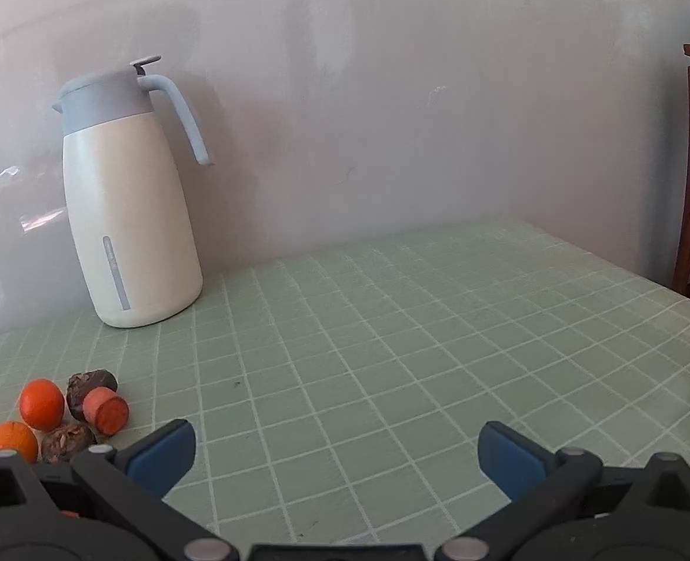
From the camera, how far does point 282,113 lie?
51.2cm

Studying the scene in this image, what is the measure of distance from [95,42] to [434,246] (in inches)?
19.49

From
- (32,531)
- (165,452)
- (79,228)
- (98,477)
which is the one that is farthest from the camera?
(79,228)

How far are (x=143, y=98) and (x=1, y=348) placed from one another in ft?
1.11

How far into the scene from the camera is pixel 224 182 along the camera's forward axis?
51.6 centimetres

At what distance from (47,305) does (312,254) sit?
36.3 cm

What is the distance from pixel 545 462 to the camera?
87 mm

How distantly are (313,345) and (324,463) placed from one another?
0.431 feet

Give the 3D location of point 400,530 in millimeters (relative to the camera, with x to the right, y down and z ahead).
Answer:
(27, 118, 183)

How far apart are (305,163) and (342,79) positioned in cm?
12.1

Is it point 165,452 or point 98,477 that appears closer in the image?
point 98,477

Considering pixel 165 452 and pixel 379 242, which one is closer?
pixel 165 452

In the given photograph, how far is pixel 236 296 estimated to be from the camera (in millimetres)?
457

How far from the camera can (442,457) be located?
224 mm

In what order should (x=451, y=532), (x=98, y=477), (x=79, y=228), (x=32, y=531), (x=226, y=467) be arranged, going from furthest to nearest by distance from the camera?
(x=79, y=228) → (x=226, y=467) → (x=451, y=532) → (x=98, y=477) → (x=32, y=531)

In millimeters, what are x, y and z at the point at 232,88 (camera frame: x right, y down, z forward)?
(-134, -235, 483)

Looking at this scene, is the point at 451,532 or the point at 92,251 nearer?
the point at 451,532

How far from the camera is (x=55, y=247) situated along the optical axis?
0.47 meters

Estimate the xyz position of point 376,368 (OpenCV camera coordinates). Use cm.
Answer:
(2.3, 6.4, 31.4)

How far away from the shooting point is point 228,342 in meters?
0.37

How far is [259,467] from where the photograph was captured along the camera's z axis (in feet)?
0.76

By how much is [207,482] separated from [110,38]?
497 millimetres

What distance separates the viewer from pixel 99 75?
1.106 ft
